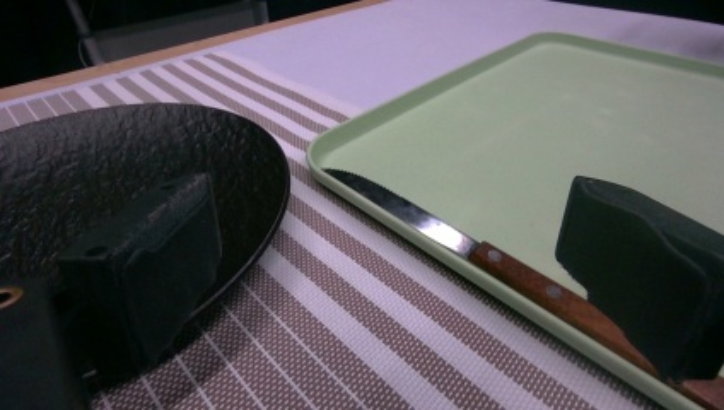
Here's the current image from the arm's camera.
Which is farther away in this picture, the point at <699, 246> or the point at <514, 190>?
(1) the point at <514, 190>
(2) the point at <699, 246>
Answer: 1
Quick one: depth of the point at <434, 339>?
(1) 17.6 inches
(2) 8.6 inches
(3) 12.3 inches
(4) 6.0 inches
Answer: 4
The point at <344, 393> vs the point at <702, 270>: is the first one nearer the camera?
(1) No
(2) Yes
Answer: 1
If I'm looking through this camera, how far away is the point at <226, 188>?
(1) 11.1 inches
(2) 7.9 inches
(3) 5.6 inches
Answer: 2
